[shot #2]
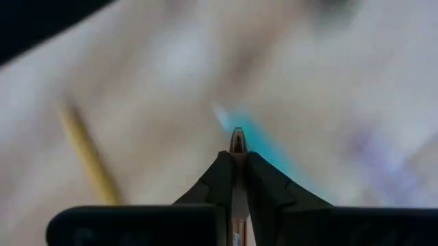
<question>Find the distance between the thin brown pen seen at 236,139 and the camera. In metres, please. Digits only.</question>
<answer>0.119</answer>
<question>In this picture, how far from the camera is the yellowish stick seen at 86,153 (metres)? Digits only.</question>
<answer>0.128</answer>
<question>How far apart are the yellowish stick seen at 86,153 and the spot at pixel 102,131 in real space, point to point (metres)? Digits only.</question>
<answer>0.017</answer>
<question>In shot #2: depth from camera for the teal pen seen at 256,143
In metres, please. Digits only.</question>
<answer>0.124</answer>
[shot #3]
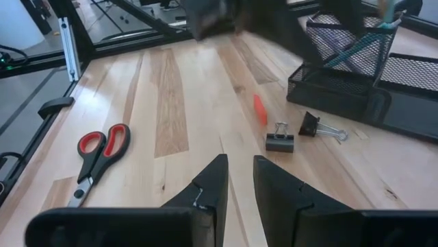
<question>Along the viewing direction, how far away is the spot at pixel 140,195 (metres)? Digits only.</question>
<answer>0.248</answer>
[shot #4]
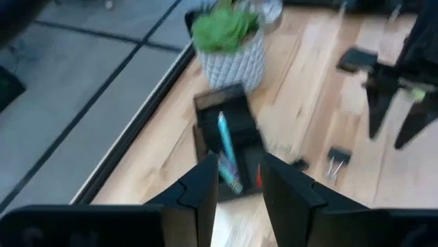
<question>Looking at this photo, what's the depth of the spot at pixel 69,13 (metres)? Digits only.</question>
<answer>2.922</answer>
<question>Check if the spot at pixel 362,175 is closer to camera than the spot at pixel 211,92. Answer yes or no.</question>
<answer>yes</answer>
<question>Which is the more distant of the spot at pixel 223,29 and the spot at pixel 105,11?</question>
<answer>spot at pixel 105,11</answer>
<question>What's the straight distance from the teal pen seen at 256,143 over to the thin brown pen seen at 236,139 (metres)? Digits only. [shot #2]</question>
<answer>0.013</answer>
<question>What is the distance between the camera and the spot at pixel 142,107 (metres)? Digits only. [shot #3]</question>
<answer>0.378</answer>
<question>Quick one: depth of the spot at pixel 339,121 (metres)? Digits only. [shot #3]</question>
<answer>0.292</answer>
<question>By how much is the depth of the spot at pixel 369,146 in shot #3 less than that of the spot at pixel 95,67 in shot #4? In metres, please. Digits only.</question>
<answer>1.913</answer>
